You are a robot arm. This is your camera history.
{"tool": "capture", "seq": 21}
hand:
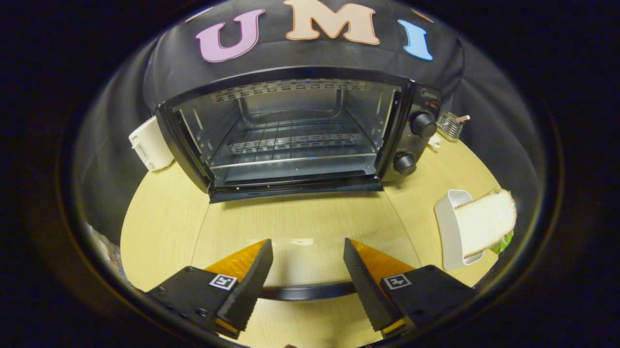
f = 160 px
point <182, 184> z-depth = 25.3 cm
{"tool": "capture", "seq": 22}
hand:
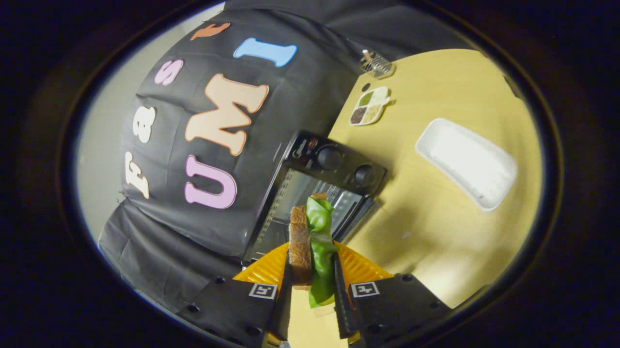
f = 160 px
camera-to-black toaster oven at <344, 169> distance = 23.3 cm
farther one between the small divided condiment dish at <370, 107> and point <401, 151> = The small divided condiment dish at <370, 107>
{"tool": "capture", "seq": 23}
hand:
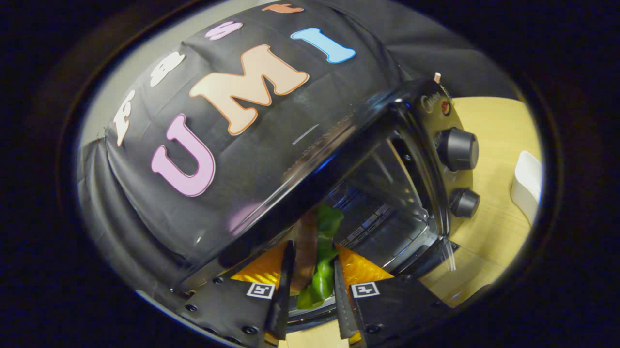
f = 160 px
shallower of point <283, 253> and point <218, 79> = Point <283, 253>
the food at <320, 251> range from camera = 11.1 cm
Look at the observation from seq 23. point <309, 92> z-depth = 47.0 cm
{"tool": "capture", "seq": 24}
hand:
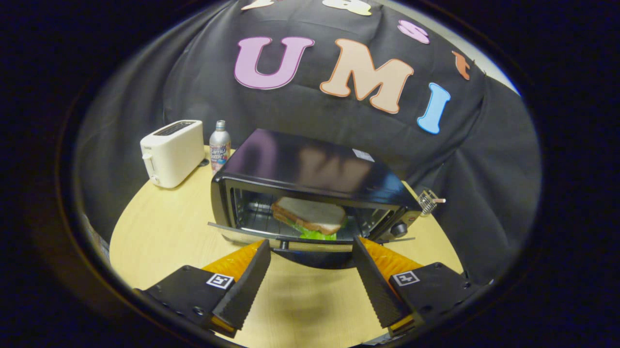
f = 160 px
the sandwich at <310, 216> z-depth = 25.3 cm
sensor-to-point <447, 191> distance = 77.5 cm
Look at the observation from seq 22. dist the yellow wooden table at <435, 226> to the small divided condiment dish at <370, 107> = 40.4 cm
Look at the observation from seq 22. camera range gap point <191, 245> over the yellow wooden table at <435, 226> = 56.5 cm
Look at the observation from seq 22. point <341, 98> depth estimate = 61.9 cm
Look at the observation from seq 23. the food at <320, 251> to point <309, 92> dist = 54.5 cm
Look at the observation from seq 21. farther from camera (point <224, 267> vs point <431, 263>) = Point <431, 263>
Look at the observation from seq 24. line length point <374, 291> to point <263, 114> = 66.6 cm
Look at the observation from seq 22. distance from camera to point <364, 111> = 42.7 cm
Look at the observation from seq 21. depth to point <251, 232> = 18.8 cm
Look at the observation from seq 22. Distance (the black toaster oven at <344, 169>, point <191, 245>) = 111.8 cm
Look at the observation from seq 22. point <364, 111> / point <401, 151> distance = 22.9 cm
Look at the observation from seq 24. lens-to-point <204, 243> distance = 23.5 cm
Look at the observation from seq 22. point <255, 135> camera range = 61.6 cm
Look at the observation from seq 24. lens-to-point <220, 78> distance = 42.9 cm
